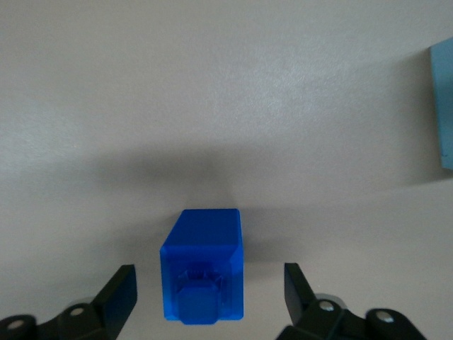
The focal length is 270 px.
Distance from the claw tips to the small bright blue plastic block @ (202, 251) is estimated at 1.4 centimeters.
